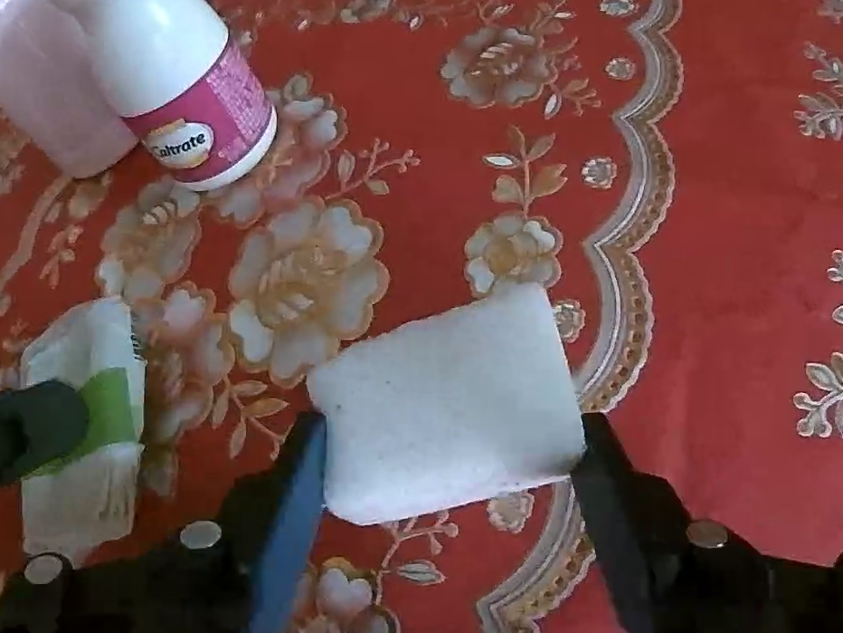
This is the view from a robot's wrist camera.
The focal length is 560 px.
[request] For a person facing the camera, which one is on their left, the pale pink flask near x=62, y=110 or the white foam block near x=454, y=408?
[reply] the white foam block
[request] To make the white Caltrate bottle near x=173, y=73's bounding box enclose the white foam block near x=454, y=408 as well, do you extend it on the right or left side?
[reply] right
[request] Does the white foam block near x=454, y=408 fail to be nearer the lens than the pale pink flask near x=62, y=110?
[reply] no
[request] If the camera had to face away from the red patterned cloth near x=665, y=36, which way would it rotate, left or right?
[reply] left
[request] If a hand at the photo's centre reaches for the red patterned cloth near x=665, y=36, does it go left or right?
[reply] right
